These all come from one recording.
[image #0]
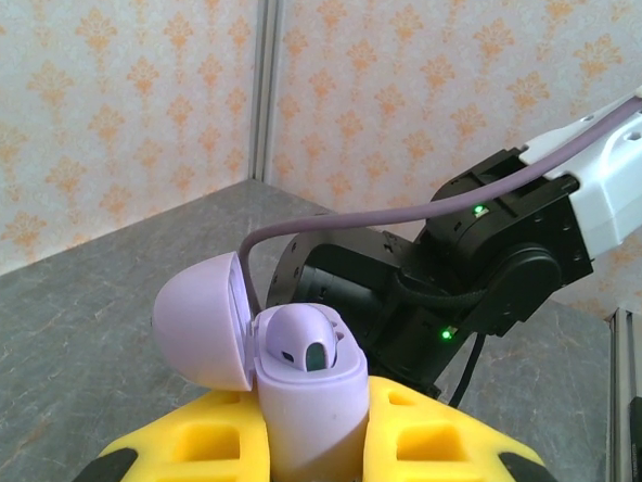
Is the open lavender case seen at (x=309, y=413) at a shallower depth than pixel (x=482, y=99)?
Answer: Yes
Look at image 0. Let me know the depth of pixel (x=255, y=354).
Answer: 3.0 inches
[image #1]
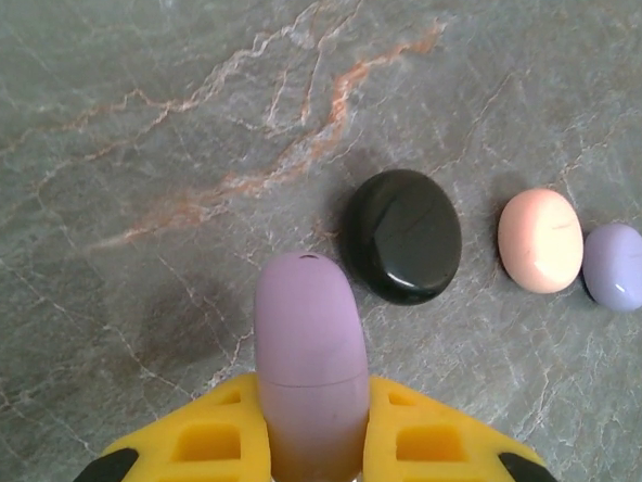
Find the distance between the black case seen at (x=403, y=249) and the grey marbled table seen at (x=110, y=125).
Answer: 3.8 inches
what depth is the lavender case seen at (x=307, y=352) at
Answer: 2.7 inches
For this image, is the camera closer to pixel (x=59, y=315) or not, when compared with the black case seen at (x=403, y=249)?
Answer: Yes
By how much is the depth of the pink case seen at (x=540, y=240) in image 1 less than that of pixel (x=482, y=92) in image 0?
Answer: 19.2 inches
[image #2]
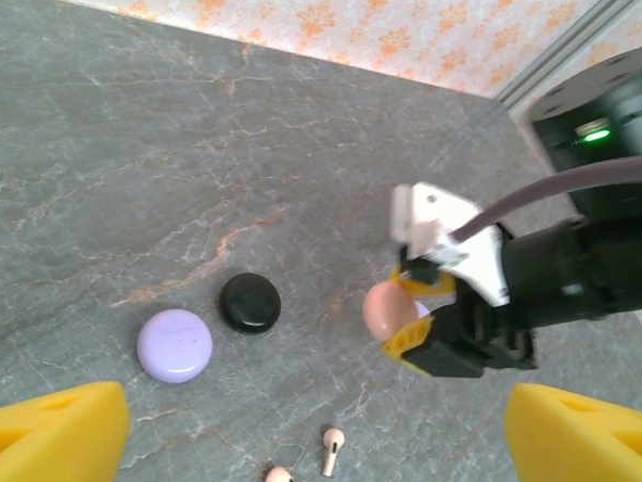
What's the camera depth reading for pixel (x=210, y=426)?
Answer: 11.1 inches
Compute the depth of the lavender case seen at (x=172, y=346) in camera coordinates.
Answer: 10.9 inches
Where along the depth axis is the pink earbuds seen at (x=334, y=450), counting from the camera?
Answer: 12.0 inches
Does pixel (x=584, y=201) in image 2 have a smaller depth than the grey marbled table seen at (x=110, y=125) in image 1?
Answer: No
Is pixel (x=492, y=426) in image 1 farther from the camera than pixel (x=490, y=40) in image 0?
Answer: No
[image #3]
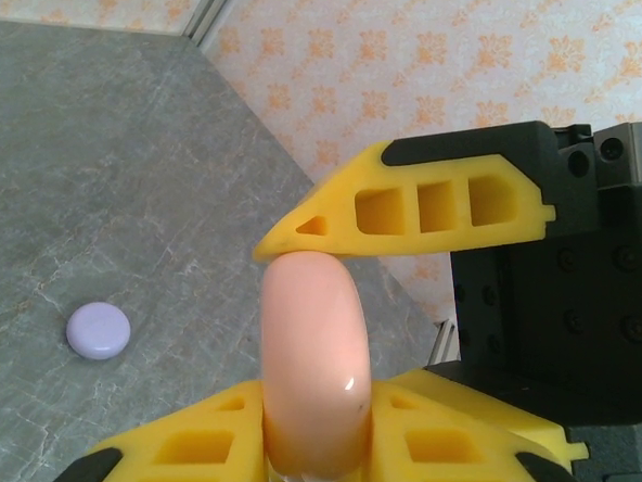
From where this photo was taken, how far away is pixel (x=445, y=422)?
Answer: 2.8 inches
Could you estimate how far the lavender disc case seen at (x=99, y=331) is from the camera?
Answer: 13.5 inches
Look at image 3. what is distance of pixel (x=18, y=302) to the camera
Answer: 13.1 inches
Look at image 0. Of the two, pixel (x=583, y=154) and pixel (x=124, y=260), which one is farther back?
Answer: Pixel (x=124, y=260)
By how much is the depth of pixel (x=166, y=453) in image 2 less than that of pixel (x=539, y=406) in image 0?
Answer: 8.7 inches
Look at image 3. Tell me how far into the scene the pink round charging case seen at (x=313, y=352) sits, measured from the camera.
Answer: 2.9 inches
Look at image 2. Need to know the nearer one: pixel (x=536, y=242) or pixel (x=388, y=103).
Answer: Pixel (x=536, y=242)
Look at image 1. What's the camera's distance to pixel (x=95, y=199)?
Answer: 4.4 inches
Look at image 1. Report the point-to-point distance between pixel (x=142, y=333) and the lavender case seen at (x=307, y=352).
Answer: 2.6 inches
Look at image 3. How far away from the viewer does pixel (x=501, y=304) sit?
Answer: 5.3 inches
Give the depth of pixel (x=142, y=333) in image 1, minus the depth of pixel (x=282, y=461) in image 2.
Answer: -7.1 inches
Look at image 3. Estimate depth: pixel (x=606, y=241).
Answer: 4.0 inches
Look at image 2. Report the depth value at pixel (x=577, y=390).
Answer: 19.8 inches
